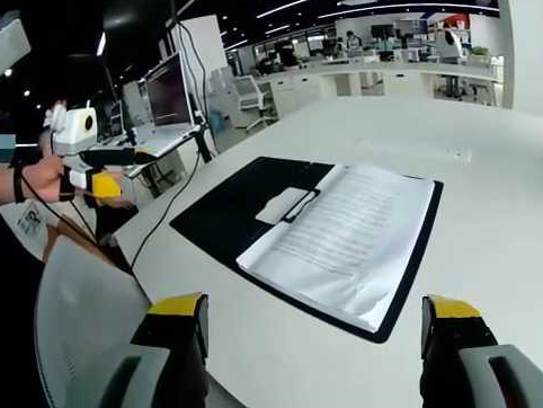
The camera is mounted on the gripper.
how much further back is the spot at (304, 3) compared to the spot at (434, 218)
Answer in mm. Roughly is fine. Approximately 3888 mm.
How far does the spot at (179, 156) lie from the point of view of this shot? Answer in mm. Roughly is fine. Approximately 1938 mm.
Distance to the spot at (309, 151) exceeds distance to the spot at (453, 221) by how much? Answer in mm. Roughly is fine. Approximately 342 mm.
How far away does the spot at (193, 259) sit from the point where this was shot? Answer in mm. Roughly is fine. Approximately 388 mm.
